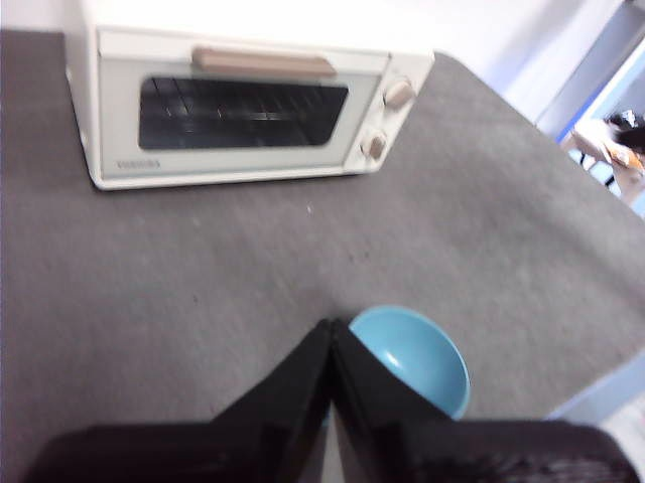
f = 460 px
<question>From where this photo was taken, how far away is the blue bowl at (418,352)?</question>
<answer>463 millimetres.</answer>
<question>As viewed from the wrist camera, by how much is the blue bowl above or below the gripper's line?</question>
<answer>Down 196 millimetres.</answer>
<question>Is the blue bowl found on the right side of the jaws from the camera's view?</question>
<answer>Yes.</answer>
